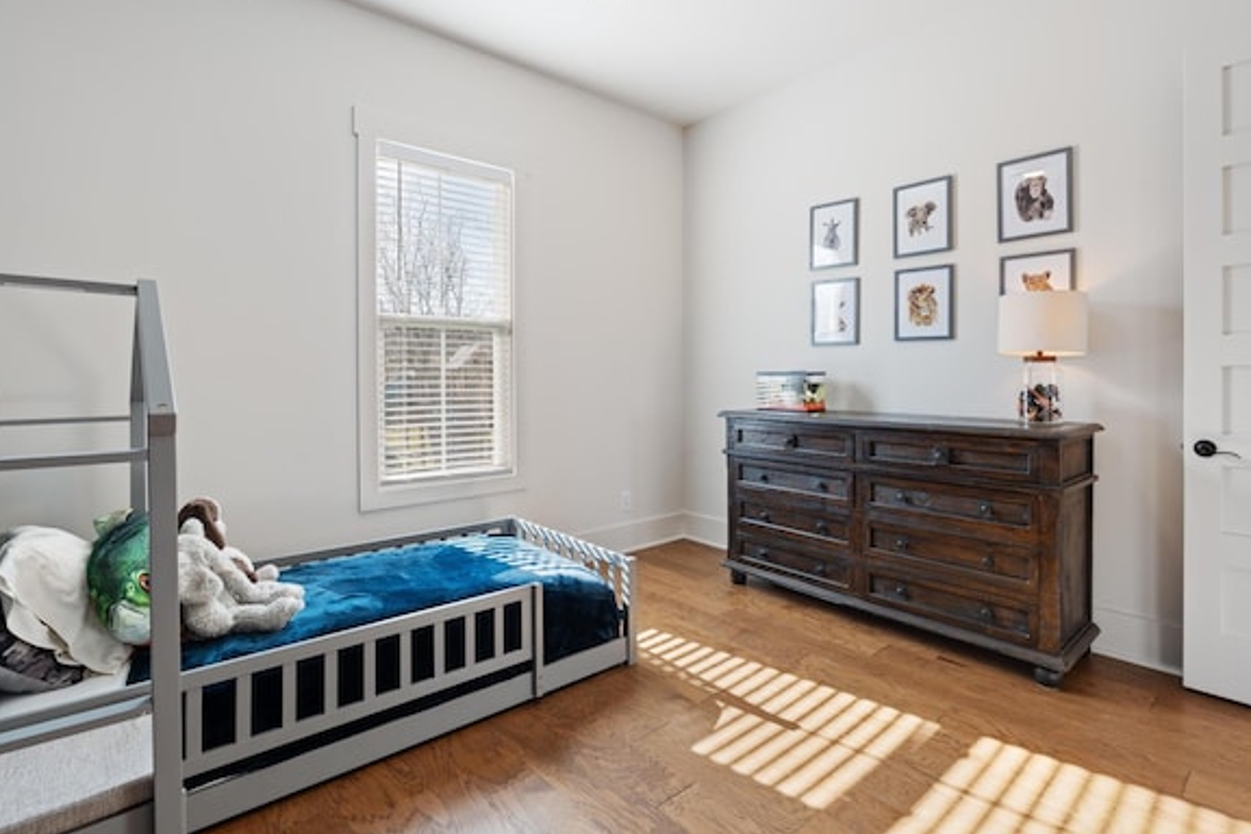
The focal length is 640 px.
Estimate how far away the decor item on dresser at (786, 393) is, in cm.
345.7
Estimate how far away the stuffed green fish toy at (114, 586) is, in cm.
166.9
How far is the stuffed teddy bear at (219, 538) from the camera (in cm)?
216.4
